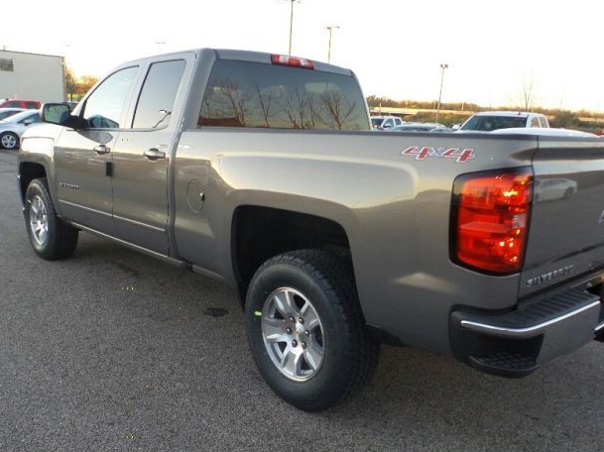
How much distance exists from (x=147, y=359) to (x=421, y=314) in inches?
80.1

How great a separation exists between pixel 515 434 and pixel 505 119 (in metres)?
11.5

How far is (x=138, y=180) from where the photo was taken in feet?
13.5

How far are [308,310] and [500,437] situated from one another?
1.20 meters

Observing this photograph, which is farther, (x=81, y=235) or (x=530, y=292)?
(x=81, y=235)

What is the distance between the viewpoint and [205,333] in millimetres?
4080

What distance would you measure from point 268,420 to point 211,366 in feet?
2.50

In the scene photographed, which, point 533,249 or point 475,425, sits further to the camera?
point 475,425

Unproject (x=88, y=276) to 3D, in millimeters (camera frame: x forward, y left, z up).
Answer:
(5377, 2080, -491)

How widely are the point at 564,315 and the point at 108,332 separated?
3.11 metres

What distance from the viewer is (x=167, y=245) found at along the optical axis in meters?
3.93

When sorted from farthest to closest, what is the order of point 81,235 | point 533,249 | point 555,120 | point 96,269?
point 555,120
point 81,235
point 96,269
point 533,249

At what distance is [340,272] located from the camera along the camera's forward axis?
2.82 meters

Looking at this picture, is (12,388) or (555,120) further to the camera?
(555,120)

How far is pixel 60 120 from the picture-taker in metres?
4.71

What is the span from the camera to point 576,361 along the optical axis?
12.0 feet

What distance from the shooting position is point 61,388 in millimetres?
3217

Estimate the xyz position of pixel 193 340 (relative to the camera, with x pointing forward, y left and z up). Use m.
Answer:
(3.95, 0.78, -0.83)

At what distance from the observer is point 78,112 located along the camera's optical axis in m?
5.17

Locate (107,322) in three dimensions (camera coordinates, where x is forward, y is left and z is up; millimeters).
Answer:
(4222, 1493, -745)

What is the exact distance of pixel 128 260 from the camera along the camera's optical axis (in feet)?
19.6

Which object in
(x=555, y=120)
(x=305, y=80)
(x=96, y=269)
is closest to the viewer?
(x=305, y=80)

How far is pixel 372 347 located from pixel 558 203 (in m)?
1.14
